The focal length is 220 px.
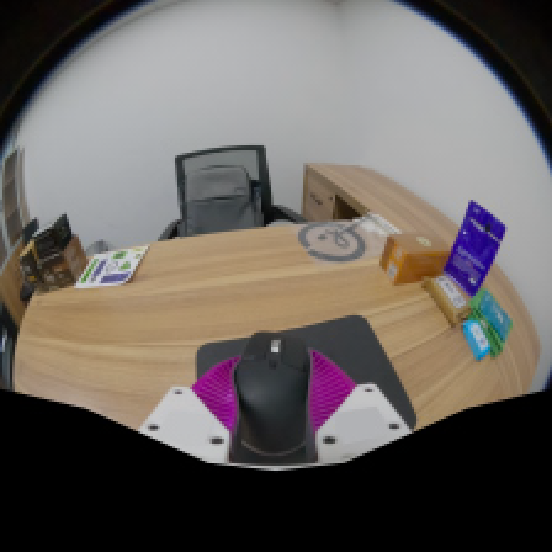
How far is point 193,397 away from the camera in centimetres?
8.9

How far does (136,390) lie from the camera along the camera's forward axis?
0.209 metres

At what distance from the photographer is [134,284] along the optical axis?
0.364 metres

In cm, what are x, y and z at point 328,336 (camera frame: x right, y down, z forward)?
(7.4, 8.7, 29.1)

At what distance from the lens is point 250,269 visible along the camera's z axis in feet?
1.324

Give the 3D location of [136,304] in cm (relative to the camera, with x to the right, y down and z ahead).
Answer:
(-25.1, 5.3, 32.7)

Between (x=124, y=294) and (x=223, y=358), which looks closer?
(x=223, y=358)

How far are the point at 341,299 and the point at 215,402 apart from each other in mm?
296

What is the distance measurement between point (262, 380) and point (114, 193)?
1822mm

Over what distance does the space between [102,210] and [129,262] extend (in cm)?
148.1

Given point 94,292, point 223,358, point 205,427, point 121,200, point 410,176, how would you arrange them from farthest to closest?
1. point 121,200
2. point 410,176
3. point 94,292
4. point 223,358
5. point 205,427

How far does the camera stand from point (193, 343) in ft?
0.913

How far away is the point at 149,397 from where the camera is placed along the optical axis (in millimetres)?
205

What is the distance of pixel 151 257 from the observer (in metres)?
0.432

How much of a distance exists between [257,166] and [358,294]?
799mm

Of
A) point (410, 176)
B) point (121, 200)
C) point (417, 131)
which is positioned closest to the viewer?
point (417, 131)

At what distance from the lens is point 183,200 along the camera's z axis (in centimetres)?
78.8

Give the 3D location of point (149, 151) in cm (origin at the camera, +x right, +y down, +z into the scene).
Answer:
(-90.2, -87.6, 113.4)

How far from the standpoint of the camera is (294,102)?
1.130 m

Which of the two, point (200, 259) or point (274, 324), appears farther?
point (200, 259)

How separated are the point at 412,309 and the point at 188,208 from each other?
0.804m

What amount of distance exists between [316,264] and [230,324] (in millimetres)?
206

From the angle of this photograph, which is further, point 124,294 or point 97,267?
point 97,267
